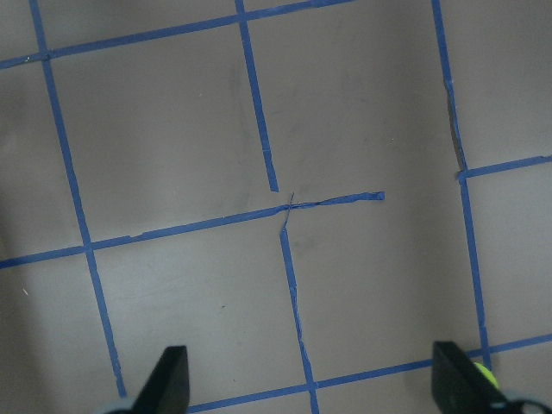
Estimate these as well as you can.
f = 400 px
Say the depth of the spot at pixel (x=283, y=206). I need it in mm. 506 mm
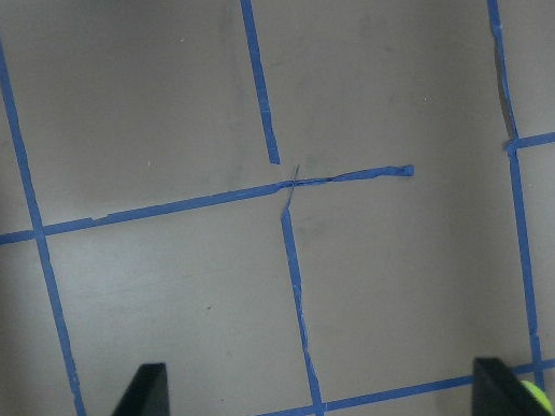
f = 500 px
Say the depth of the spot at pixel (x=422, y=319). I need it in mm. 526 mm
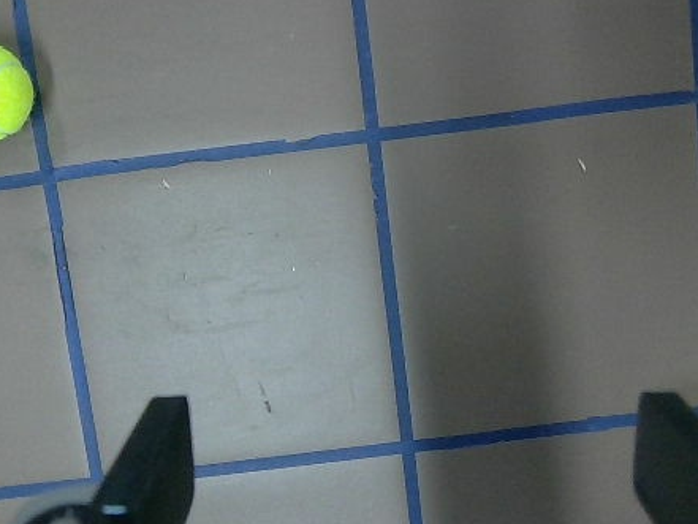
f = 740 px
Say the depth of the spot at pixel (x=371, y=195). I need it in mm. 538 mm
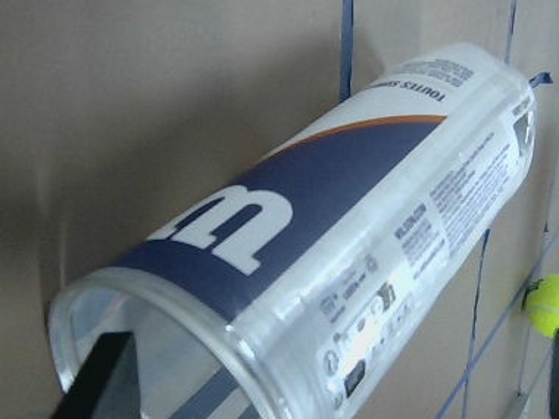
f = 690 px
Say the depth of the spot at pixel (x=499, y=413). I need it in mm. 716 mm
